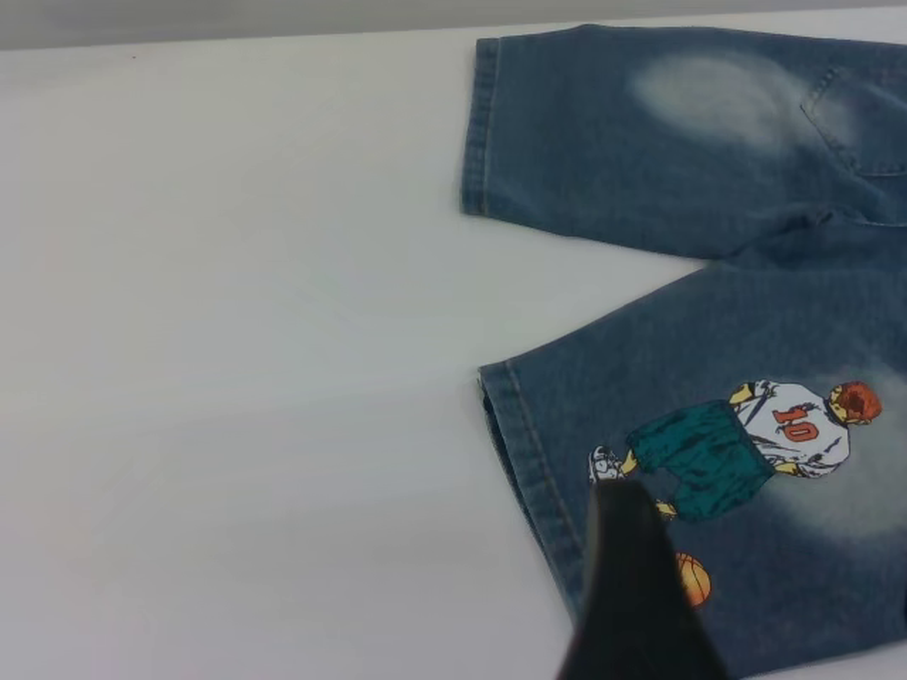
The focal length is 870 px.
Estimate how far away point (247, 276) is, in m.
0.560
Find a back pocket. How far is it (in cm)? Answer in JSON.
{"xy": [855, 106], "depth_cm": 64.8}
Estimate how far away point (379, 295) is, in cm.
55.2
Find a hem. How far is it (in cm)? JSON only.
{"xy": [515, 435], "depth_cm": 49.1}
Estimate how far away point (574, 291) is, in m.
0.554
